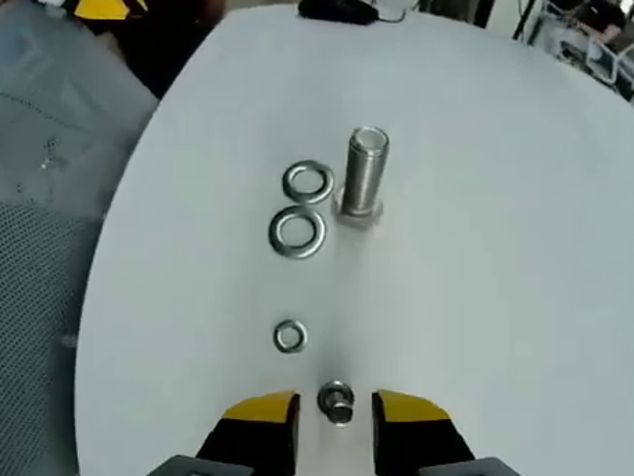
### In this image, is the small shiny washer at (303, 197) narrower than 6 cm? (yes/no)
yes

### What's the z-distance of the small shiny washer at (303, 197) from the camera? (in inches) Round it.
8 in

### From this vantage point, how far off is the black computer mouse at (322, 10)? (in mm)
286 mm

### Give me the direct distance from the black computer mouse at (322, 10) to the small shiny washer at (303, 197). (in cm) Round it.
31 cm

